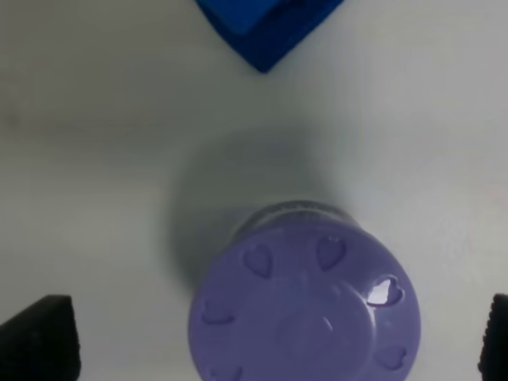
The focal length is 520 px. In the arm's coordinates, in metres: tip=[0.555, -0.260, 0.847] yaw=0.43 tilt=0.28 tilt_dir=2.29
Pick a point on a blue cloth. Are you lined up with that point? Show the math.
Blue cloth: pixel (263, 30)
Going straight down, the gripper lands at: (286, 288)
Gap right in the image ~ -0.010 m
Gap up in the image ~ 0.083 m
Image right, in the arm's axes = (cos(yaw), sin(yaw)) = (cos(0.43), sin(0.43)) = (0.909, 0.417)
Image up, in the arm's axes = (-sin(yaw), cos(yaw)) = (-0.417, 0.909)
Move = gap right * image right + gap up * image up = -0.010 * (0.909, 0.417) + 0.083 * (-0.417, 0.909) = (-0.044, 0.071) m
New position = tip + move = (0.555, -0.260) + (-0.044, 0.071) = (0.511, -0.189) m
Length of the move = sqrt((-0.044)**2 + 0.071**2) = 0.084 m
Lined up (within 0.02 m)? 0.084 >= 0.02, so no
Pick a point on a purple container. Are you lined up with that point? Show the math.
Purple container: pixel (306, 316)
Going straight down, the gripper lands at: (286, 288)
Gap right in the image ~ 0.006 m
Gap up in the image ~ -0.008 m
Image right, in the arm's axes = (cos(yaw), sin(yaw)) = (cos(0.43), sin(0.43)) = (0.909, 0.417)
Image up, in the arm's axes = (-sin(yaw), cos(yaw)) = (-0.417, 0.909)
Move = gap right * image right + gap up * image up = 0.006 * (0.909, 0.417) + (-0.008) * (-0.417, 0.909) = (0.009, -0.005) m
New position = tip + move = (0.555, -0.260) + (0.009, -0.005) = (0.564, -0.265) m
Length of the move = sqrt(0.009**2 + (-0.005)**2) = 0.010 m
Lined up (within 0.02 m)? 0.010 < 0.02, so yes
